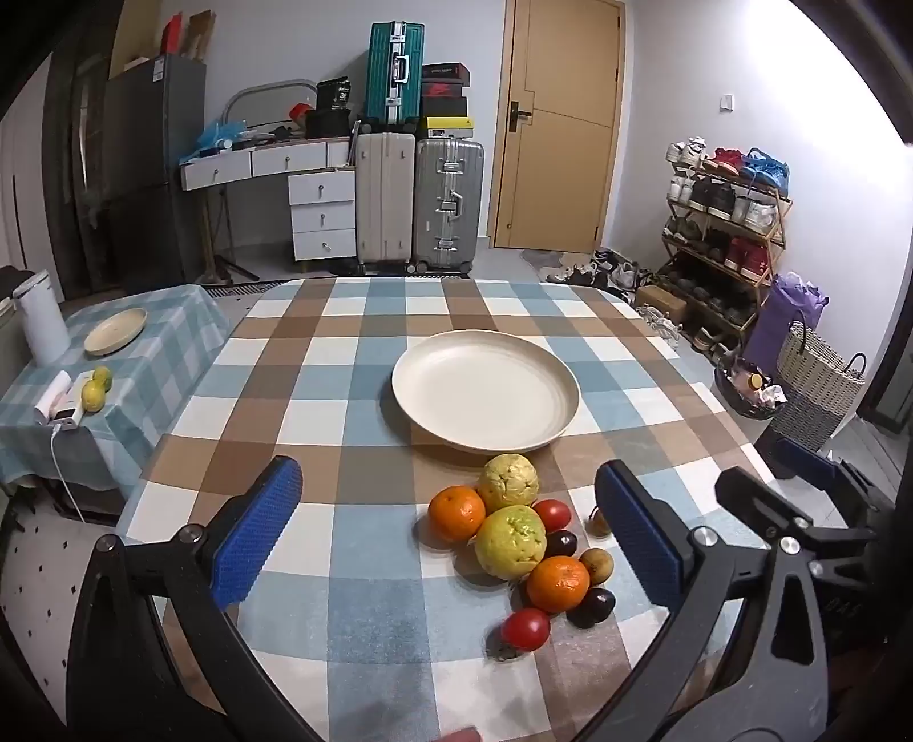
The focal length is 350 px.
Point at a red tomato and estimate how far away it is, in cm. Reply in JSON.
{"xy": [528, 629], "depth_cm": 18.3}
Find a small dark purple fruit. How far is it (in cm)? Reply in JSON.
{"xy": [562, 542], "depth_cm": 24.6}
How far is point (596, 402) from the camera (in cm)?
43.9
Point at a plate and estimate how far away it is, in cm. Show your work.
Location: (483, 390)
Endpoints: (392, 379), (579, 403)
Size in pixels = √((579 − 392)² + (403 − 379)²) = 189 px
Actual size ≈ 22.6 cm
Distance = focal length × actual size ÷ size in pixels = 350 × 22.6 ÷ 189 = 41.9 cm
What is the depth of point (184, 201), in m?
1.54
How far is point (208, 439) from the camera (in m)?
0.33
